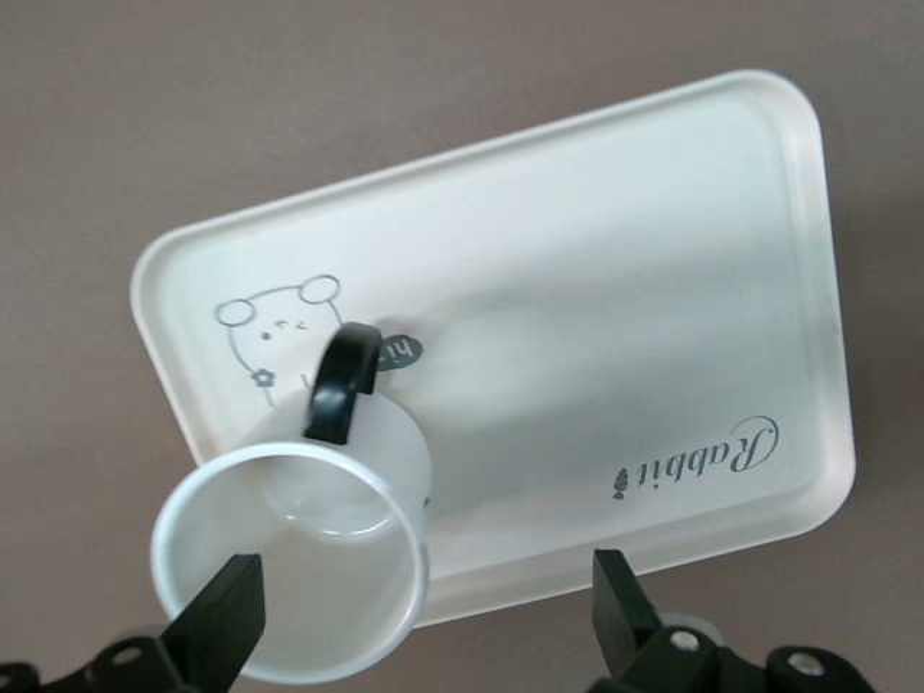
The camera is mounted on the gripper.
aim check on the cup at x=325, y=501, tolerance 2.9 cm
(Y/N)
N
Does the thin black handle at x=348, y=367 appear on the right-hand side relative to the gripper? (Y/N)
N
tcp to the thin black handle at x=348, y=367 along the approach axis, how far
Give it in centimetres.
3.6 cm
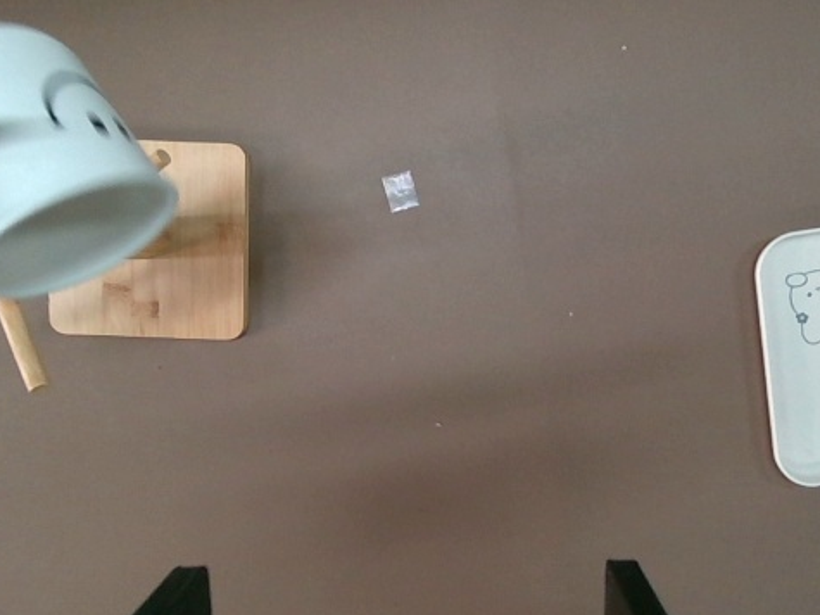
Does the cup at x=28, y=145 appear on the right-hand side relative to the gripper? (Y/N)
N
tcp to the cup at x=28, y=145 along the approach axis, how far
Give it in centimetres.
11.2 cm
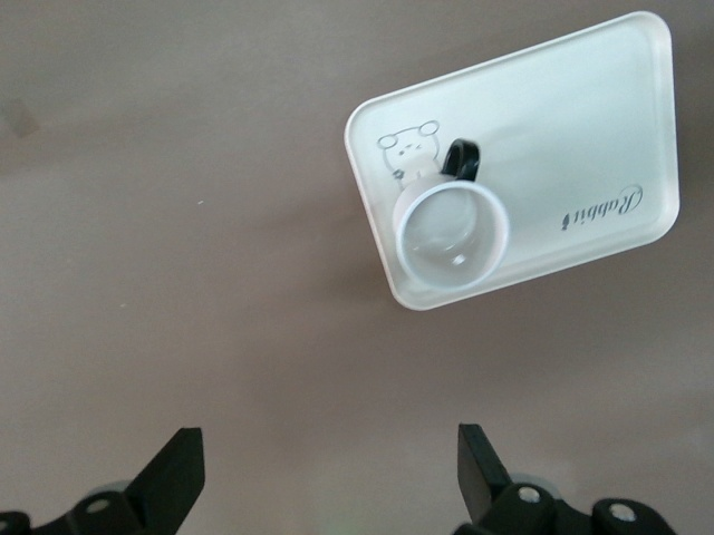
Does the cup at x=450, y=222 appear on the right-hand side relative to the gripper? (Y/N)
Y
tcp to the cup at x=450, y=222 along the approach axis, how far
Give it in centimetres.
28.3 cm
